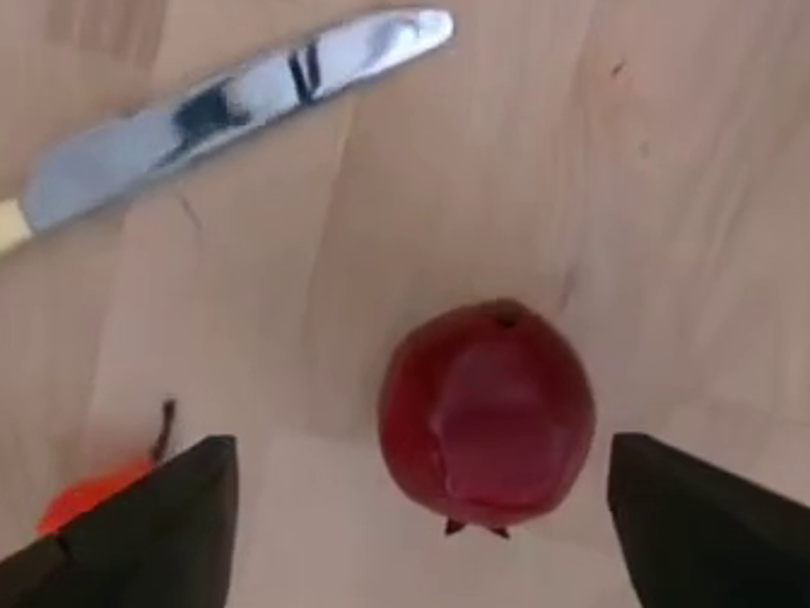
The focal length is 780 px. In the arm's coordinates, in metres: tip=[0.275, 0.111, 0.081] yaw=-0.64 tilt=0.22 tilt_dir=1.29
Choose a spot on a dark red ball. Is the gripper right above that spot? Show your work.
Dark red ball: at (485, 416)
Spot straight below the gripper: (416, 388)
Gap right in the image ≈ 0.014 m
Gap up in the image ≈ -0.006 m
Image right, in the arm's axes = (cos(yaw), sin(yaw)) = (cos(-0.64), sin(-0.64)) = (0.802, -0.597)
Image up, in the arm's axes = (-sin(yaw), cos(yaw)) = (0.597, 0.802)
Move = gap right × image right + gap up × image up = 0.014 × (0.802, -0.597) + (-0.006) × (0.597, 0.802) = (0.008, -0.013) m
New position = tip + move = (0.275, 0.111) + (0.008, -0.013) = (0.283, 0.098) m
Length of the move = √(0.008² + (-0.013)²) = 0.015 m
Lined up (within 0.02 m)? 0.015 < 0.02, so yes
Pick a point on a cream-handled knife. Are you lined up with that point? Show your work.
Cream-handled knife: at (6, 208)
Spot straight below the gripper: (416, 388)
Gap right in the image ≈ -0.097 m
Gap up in the image ≈ 0.035 m
Image right, in the arm's axes = (cos(yaw), sin(yaw)) = (cos(-0.64), sin(-0.64)) = (0.802, -0.597)
Image up, in the arm's axes = (-sin(yaw), cos(yaw)) = (0.597, 0.802)
Move = gap right × image right + gap up × image up = -0.097 × (0.802, -0.597) + 0.035 × (0.597, 0.802) = (-0.057, 0.086) m
New position = tip + move = (0.275, 0.111) + (-0.057, 0.086) = (0.218, 0.197) m
Length of the move = √((-0.057)² + 0.086²) = 0.103 m
Lined up (within 0.02 m)? 0.103 ≥ 0.02, so no
